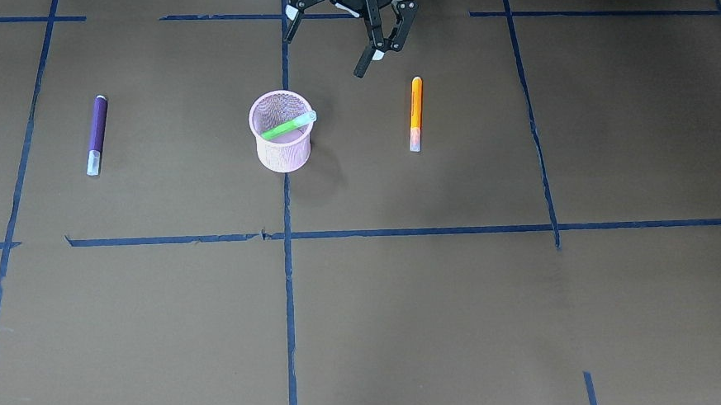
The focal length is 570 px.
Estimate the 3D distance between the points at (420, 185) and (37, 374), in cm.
59.3
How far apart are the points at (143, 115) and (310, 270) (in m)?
0.362
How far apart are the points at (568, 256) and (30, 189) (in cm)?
80.2
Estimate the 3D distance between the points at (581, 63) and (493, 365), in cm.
54.1
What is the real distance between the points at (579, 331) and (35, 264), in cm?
76.7
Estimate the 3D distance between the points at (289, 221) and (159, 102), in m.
0.292
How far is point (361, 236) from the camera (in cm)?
84.0
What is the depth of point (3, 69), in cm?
92.6
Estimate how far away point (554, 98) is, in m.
0.958
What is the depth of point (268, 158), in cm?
85.6
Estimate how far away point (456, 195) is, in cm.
87.8
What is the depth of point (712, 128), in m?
0.943
